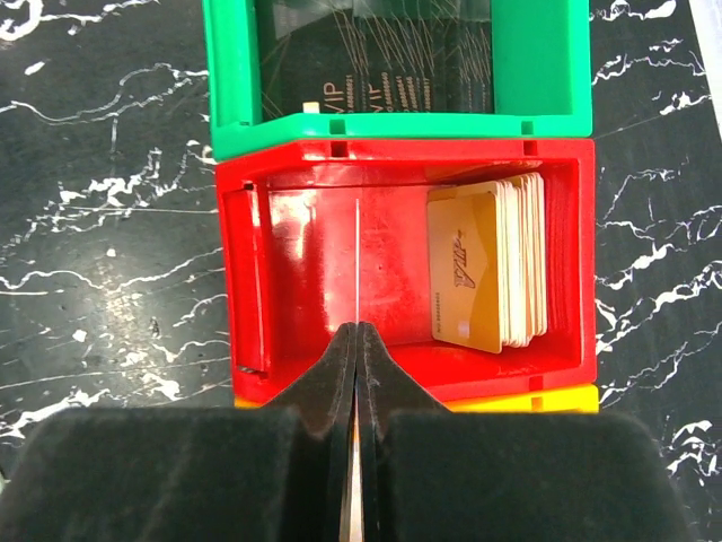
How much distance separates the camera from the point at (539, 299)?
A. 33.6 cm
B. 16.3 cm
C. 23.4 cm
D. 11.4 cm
C
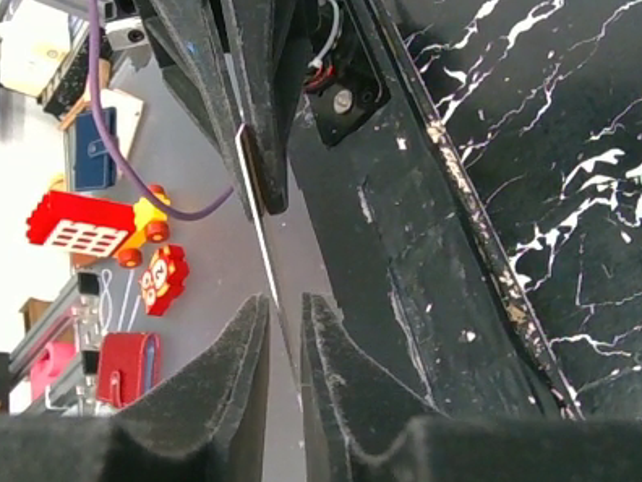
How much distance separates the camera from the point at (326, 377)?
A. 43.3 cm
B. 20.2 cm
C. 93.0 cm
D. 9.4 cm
D
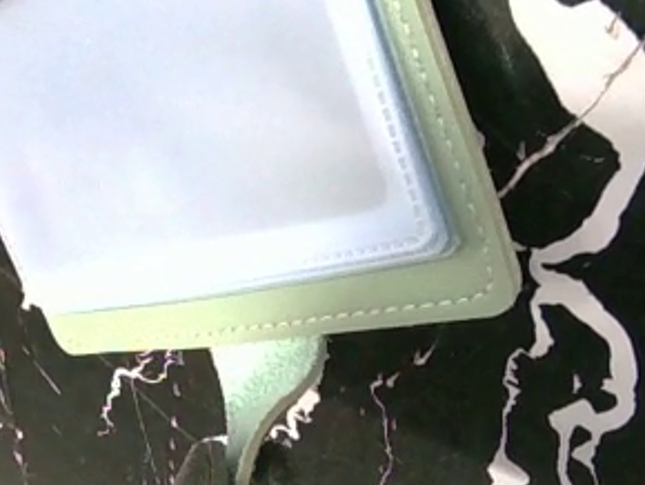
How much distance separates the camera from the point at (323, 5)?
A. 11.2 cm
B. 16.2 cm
A
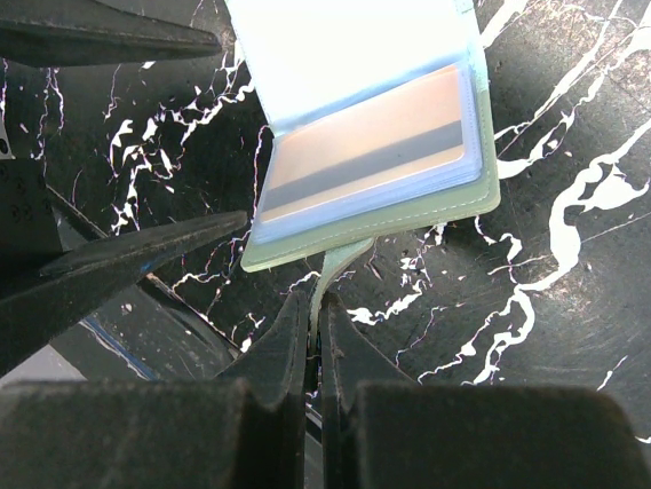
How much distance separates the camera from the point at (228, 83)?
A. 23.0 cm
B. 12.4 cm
A
